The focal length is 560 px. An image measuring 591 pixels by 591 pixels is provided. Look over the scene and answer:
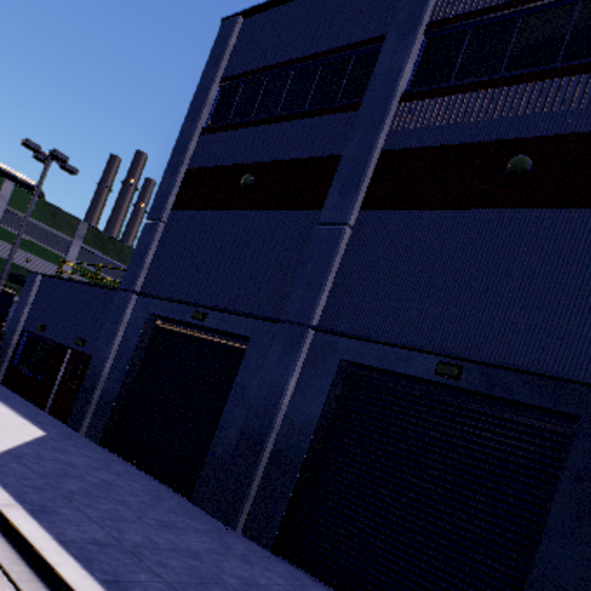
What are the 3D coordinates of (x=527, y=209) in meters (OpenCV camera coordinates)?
(4.27, -1.49, 10.71)

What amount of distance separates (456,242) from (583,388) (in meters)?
3.90

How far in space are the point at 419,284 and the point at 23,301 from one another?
18867mm

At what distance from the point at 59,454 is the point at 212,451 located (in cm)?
376

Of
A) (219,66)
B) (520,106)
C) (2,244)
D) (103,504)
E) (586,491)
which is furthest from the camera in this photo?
(2,244)

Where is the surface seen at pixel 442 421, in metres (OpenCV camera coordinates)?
(2.79, 2.43, 10.31)

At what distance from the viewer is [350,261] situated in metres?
13.0

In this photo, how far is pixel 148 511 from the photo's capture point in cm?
1074

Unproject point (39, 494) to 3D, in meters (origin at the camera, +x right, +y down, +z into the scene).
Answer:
(-4.53, 3.53, 9.32)

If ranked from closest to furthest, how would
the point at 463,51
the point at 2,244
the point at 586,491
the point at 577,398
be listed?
the point at 586,491
the point at 577,398
the point at 463,51
the point at 2,244

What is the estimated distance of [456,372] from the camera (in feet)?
32.9

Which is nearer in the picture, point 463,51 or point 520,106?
point 520,106

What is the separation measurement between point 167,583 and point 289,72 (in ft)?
49.0

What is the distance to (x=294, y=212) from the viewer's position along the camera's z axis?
14986 mm

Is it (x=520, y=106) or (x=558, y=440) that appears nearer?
(x=558, y=440)

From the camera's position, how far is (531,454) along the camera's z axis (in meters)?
9.06

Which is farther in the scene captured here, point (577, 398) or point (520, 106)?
point (520, 106)

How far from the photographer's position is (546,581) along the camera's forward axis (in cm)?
779

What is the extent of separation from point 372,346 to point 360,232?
2933 millimetres

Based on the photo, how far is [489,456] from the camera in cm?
948

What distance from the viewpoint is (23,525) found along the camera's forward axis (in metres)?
7.49

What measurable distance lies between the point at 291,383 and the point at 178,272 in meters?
6.66

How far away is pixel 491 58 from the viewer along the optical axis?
511 inches
